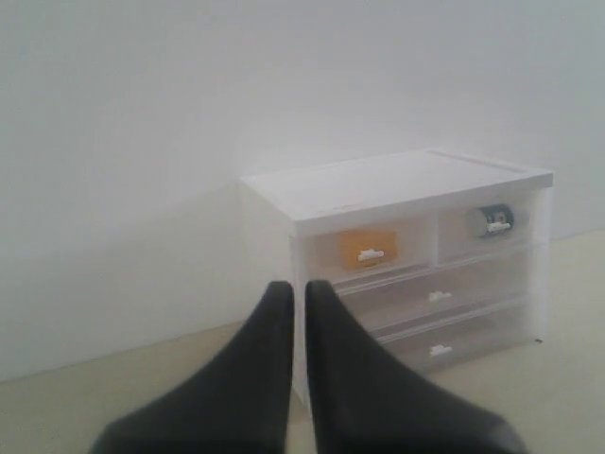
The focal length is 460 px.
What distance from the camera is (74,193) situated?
61.7cm

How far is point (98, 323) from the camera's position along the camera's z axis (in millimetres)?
676

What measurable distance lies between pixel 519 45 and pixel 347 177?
1.322ft

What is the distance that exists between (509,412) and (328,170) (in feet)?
1.214

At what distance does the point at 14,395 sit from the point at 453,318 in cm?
58.3

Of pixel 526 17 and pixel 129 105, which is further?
pixel 526 17

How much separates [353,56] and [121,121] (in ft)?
1.109

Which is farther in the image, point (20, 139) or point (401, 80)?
point (401, 80)

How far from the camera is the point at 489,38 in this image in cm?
75.3

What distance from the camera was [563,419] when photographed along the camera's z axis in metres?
0.497

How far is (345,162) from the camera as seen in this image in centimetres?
72.0

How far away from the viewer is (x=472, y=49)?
2.455 feet

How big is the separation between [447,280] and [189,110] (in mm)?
403

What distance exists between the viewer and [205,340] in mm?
711

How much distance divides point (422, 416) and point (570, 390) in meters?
0.588

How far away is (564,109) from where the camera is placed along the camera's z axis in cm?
84.4

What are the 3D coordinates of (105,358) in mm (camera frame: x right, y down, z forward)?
(-286, 224, 688)

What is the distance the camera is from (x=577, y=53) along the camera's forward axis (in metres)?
0.818

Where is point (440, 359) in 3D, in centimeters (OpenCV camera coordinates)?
(17.7, 19.5, 59.3)

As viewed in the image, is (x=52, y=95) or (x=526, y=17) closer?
(x=52, y=95)

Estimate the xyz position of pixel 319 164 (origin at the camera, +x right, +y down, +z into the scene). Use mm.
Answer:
(30, -65, 716)
